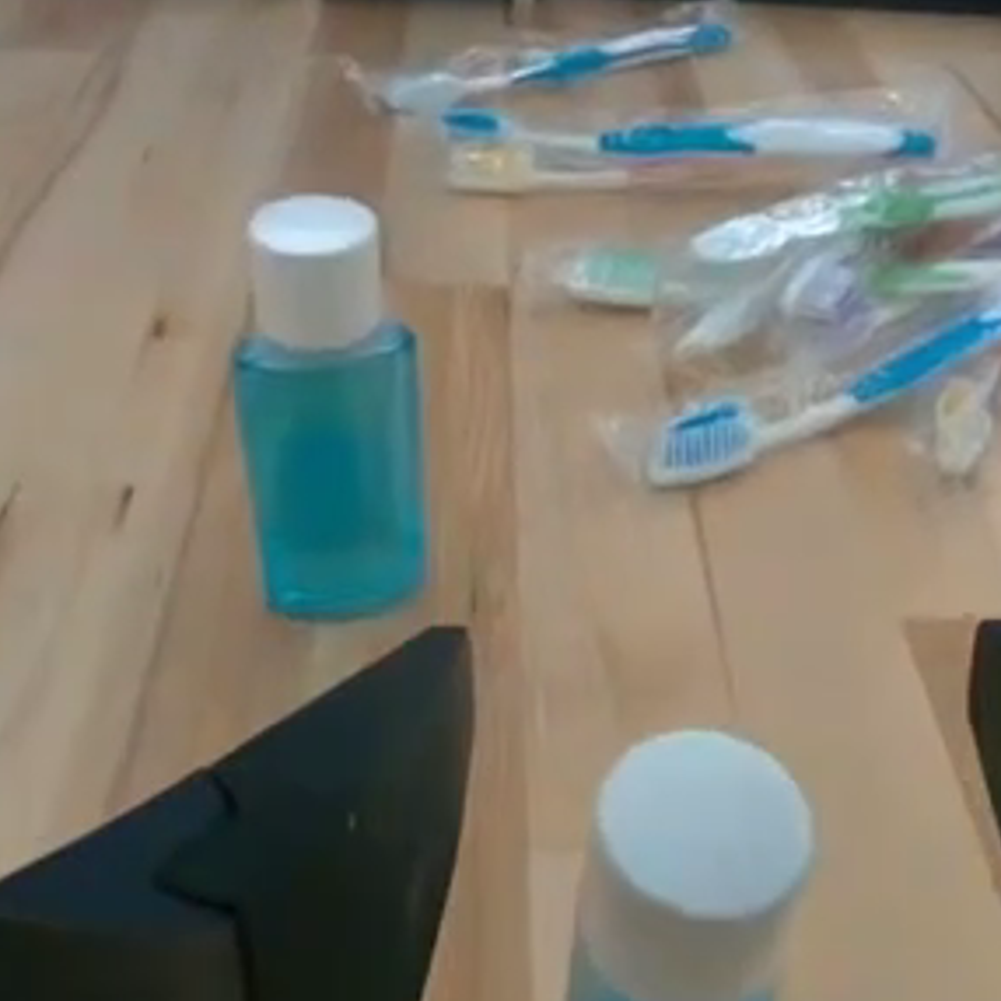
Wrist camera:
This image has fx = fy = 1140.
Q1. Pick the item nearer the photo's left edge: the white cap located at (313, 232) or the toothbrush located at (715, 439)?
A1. The white cap.

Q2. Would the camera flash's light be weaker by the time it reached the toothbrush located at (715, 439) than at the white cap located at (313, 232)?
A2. Yes.

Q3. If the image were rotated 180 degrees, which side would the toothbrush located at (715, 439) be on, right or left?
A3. Left.

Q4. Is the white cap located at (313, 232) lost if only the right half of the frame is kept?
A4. Yes.

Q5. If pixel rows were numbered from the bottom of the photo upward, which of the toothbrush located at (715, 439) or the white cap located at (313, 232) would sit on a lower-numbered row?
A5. The toothbrush.

